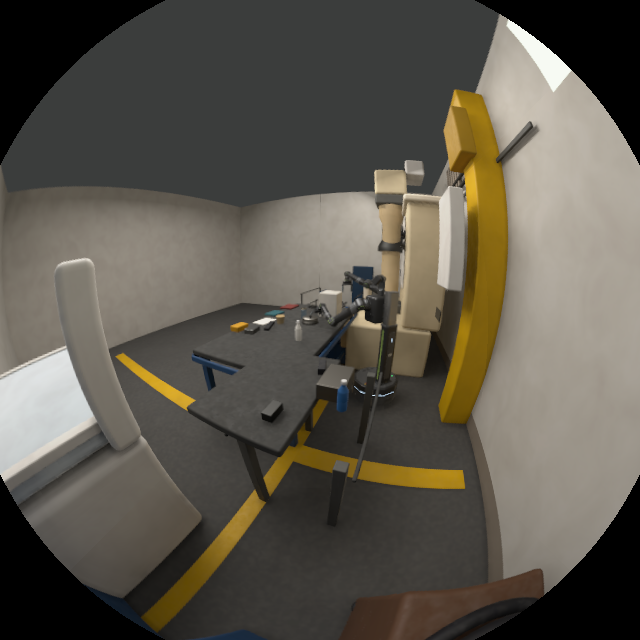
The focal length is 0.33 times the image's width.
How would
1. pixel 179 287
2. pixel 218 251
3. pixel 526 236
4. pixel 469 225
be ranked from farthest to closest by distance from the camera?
pixel 218 251 → pixel 179 287 → pixel 469 225 → pixel 526 236

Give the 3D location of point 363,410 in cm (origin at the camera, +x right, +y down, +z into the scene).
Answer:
(34.2, 71.2, 155.9)

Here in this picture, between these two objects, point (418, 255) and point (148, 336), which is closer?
point (418, 255)

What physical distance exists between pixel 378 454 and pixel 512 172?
2.592 metres

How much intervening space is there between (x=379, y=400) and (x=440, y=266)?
4.897 feet

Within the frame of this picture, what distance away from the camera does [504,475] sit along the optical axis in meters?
0.757

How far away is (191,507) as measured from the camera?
75.9 centimetres

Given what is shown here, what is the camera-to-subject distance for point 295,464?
1.442 metres

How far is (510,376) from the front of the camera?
1097mm

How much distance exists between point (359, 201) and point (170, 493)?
21.778 ft

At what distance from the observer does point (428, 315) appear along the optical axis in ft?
8.230

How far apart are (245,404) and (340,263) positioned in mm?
5515

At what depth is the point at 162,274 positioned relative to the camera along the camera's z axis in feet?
14.336

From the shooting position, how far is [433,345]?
12.597ft

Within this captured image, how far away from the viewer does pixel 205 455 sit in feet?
4.586

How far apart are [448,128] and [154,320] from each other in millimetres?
6518

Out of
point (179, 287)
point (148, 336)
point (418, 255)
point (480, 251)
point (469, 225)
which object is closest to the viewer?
point (480, 251)

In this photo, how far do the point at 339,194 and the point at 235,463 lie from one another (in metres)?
6.474

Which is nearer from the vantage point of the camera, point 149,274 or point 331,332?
point 331,332

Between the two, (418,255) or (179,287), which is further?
(179,287)

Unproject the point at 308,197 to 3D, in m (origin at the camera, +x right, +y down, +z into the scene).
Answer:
(-0.353, -3.756, 5.823)

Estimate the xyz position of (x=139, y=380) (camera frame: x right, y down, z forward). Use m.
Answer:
(-2.666, 0.894, 2.281)

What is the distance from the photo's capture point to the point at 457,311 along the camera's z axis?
8.908 feet
